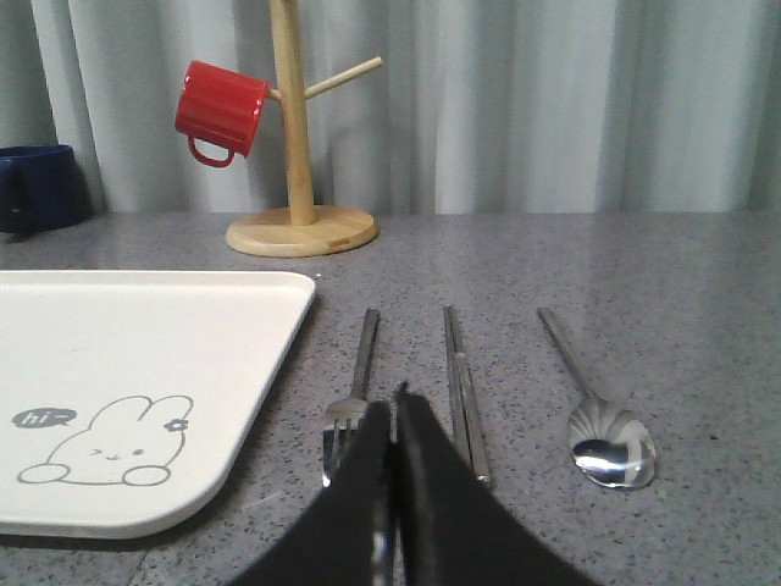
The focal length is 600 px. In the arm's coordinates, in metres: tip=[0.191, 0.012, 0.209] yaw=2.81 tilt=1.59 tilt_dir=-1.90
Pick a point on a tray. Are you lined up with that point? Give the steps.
Tray: at (139, 372)
Where the gripper would land if lowered straight down: below the picture
Error right in the picture ~ -0.153 m
Error up in the picture ~ 0.208 m
Picture right, in the arm's axes = (cos(yaw), sin(yaw)) = (cos(2.81), sin(2.81)) = (-0.946, 0.326)
Picture up, in the arm's axes = (-sin(yaw), cos(yaw)) = (-0.326, -0.946)
Move = error right * picture right + error up * picture up = -0.153 * (-0.946, 0.326) + 0.208 * (-0.326, -0.946) = (0.077, -0.247) m
Target = tip + move = (0.191, 0.012) + (0.077, -0.247) = (0.268, -0.235) m
Distance to move = sqrt(0.077**2 + (-0.247)**2) = 0.259 m
Lined up (within 0.02 m)? 0.259 >= 0.02, so no
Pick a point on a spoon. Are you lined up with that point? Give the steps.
Spoon: at (611, 446)
Where the gripper would land if lowered straight down: below the picture
Error right in the picture ~ 0.091 m
Error up in the picture ~ 0.133 m
Picture right, in the arm's axes = (cos(yaw), sin(yaw)) = (cos(2.81), sin(2.81)) = (-0.946, 0.326)
Picture up, in the arm's axes = (-sin(yaw), cos(yaw)) = (-0.326, -0.946)
Move = error right * picture right + error up * picture up = 0.091 * (-0.946, 0.326) + 0.133 * (-0.326, -0.946) = (-0.129, -0.096) m
Target = tip + move = (0.191, 0.012) + (-0.129, -0.096) = (0.062, -0.084) m
Distance to move = sqrt((-0.129)**2 + (-0.096)**2) = 0.161 m
Lined up (within 0.02 m)? 0.161 >= 0.02, so no
